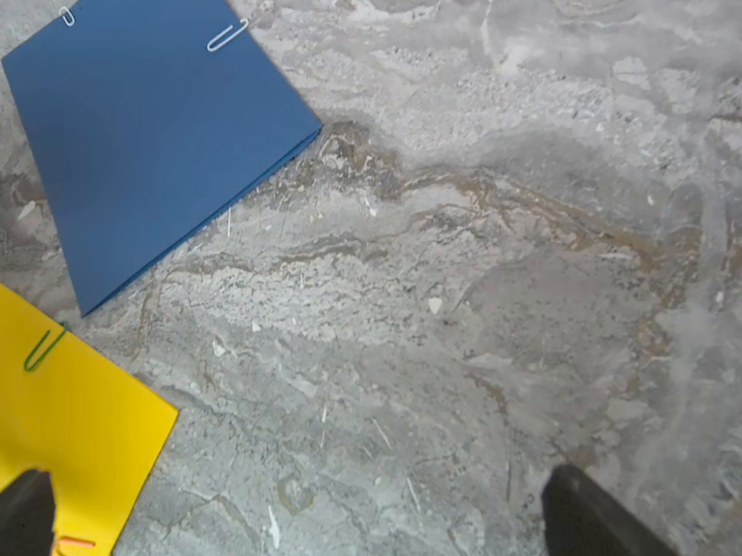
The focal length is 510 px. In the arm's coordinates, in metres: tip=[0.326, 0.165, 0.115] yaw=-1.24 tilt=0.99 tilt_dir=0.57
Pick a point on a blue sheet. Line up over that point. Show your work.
Blue sheet: at (146, 138)
Spot straight below the gripper: (406, 498)
Offset right in the image ≈ -0.136 m
Offset up in the image ≈ 0.174 m
Image right, in the arm's axes = (cos(yaw), sin(yaw)) = (cos(-1.24), sin(-1.24)) = (0.325, -0.946)
Image up, in the arm's axes = (-sin(yaw), cos(yaw)) = (0.946, 0.325)
Move = offset right × image right + offset up × image up = -0.136 × (0.325, -0.946) + 0.174 × (0.946, 0.325) = (0.120, 0.185) m
Target = tip + move = (0.326, 0.165) + (0.120, 0.185) = (0.446, 0.350) m
Length of the move = √(0.120² + 0.185²) = 0.221 m
Lined up to begin with (within 0.02 m)? 0.221 ≥ 0.02, so no
